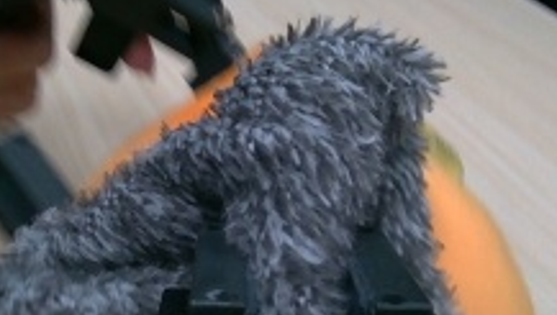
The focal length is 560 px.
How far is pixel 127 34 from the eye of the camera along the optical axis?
0.189 meters

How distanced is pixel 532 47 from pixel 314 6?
0.599ft

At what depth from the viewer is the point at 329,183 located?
0.087 m

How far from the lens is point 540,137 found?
38.2 centimetres

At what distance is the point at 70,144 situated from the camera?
11.15 inches

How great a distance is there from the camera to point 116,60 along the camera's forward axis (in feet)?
0.651

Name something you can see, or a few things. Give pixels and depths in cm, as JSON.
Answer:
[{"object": "grey fuzzy cloth", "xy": [291, 180], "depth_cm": 8.6}]

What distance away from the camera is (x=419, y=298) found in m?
0.074

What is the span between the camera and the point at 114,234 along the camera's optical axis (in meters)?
0.088

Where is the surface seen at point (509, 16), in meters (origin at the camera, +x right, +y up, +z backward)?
(0.202, 0.123, -0.526)

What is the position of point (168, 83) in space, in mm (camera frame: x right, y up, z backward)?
(-68, 45, -341)

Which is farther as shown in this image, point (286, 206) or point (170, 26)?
point (170, 26)

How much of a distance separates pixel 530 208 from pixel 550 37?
24.8cm

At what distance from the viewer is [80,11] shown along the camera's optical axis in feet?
1.261

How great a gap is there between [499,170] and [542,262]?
7.1 centimetres

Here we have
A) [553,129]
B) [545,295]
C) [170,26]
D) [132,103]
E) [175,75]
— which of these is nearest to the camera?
[170,26]

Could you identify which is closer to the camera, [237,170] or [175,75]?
[237,170]

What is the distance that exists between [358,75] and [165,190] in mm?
37
